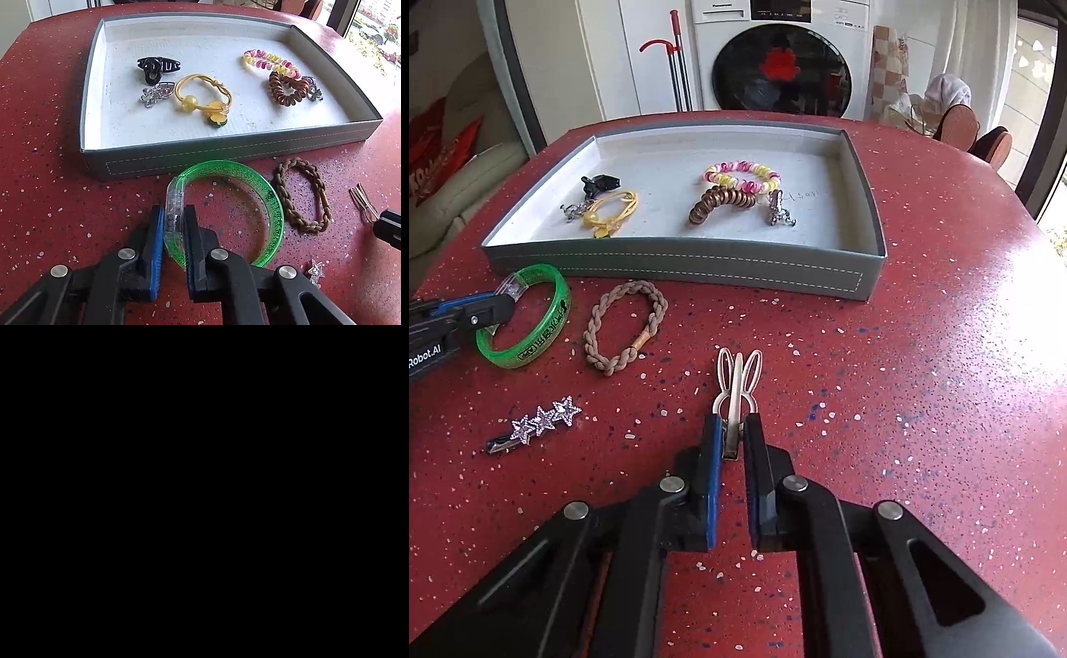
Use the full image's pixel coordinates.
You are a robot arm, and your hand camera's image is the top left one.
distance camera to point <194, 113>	17.8 cm
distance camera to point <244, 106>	19.2 cm
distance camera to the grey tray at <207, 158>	14.0 cm
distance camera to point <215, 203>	14.3 cm
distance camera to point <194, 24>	24.9 cm
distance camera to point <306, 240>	13.7 cm
